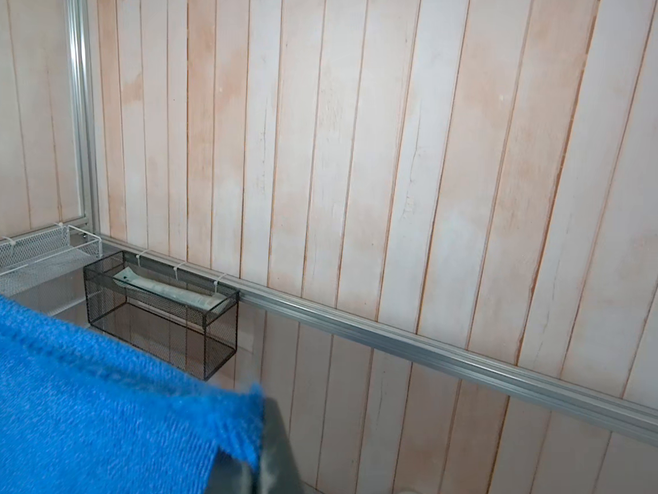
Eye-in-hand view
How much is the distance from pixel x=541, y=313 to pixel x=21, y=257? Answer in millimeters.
934 mm

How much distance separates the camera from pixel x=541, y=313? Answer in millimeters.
634 mm

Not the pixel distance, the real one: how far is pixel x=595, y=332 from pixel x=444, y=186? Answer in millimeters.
263 mm

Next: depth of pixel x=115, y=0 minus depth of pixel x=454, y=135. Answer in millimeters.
111 mm

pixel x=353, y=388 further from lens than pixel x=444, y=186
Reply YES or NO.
YES

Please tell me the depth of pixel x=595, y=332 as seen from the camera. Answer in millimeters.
618 mm

